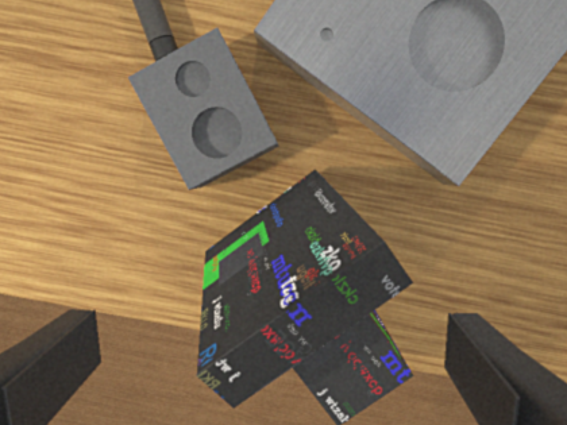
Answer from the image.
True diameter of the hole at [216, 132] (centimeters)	3
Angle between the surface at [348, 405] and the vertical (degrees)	90
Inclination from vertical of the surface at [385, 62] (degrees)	90
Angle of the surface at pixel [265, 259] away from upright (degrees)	17
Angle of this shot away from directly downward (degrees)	6
